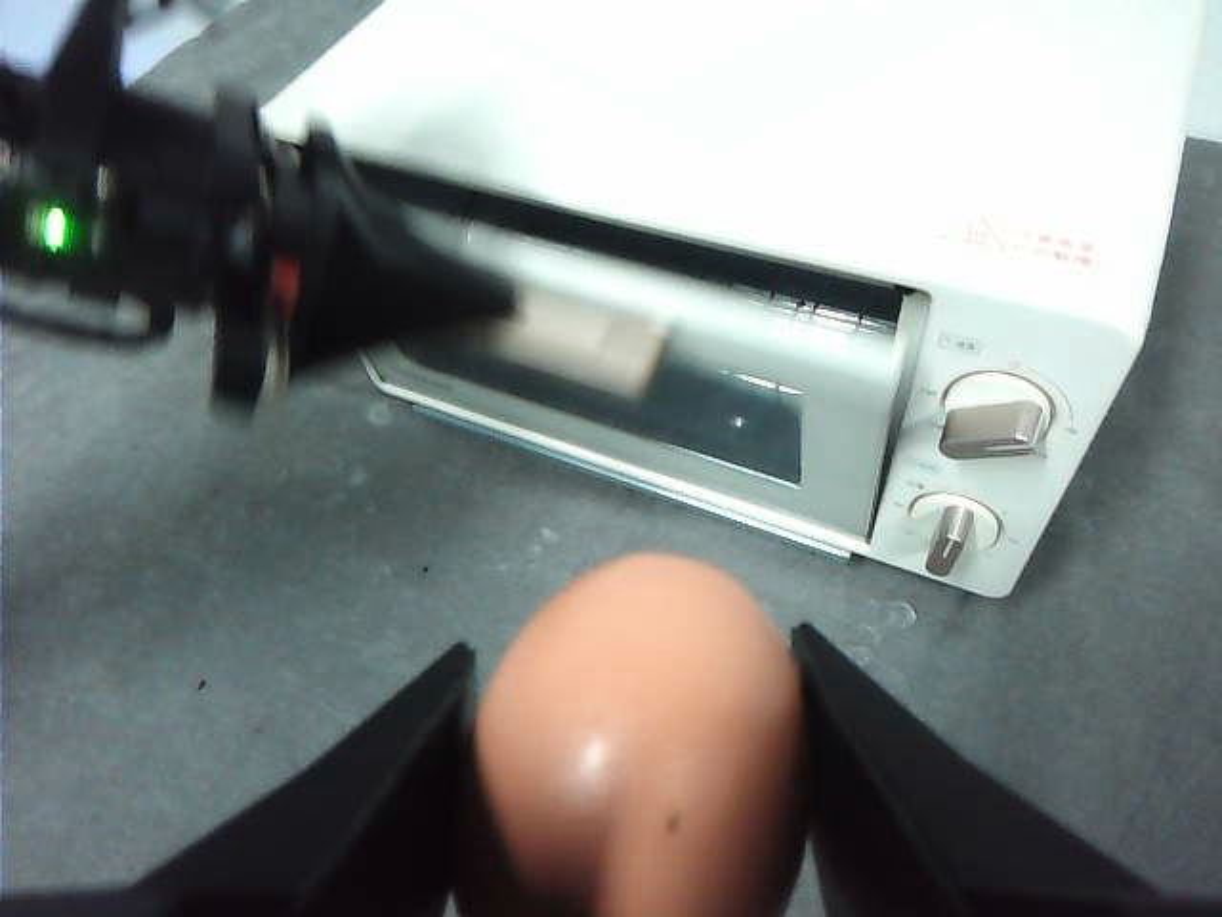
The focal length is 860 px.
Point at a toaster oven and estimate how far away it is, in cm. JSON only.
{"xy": [829, 253], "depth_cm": 29.2}
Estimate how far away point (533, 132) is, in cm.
35.1
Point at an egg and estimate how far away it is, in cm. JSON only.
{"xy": [634, 788], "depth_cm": 8.6}
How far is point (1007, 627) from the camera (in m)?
0.417
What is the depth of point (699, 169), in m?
0.326
